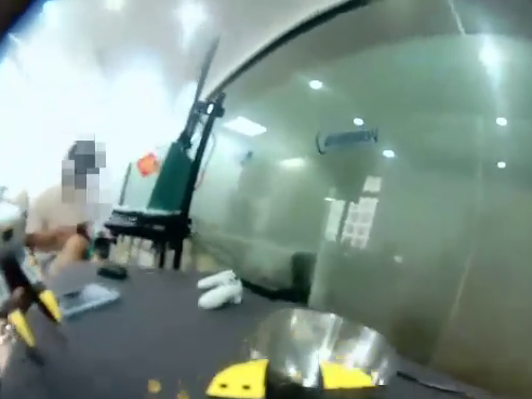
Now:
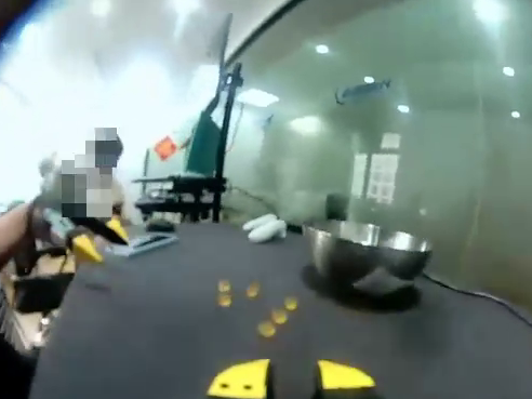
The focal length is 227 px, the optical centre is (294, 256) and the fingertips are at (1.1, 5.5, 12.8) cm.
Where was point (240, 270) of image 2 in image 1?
[185, 344]
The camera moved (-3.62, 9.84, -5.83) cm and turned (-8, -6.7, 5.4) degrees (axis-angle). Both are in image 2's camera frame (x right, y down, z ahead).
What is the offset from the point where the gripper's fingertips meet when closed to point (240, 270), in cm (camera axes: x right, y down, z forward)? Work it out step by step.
In image 1: (185, 344)
Lens distortion: too large to triangulate
Estimated depth ~ 36.5 cm
Right of the camera ~ -8.8 cm
Down from the camera ~ 2.4 cm
From the fingertips = (right, down, depth) - fingertips = (-8.8, 2.4, 36.5) - (1.1, 5.5, 12.8) = (-9.9, -3.1, 23.7) cm
Would closing now pinch that exact spot? no
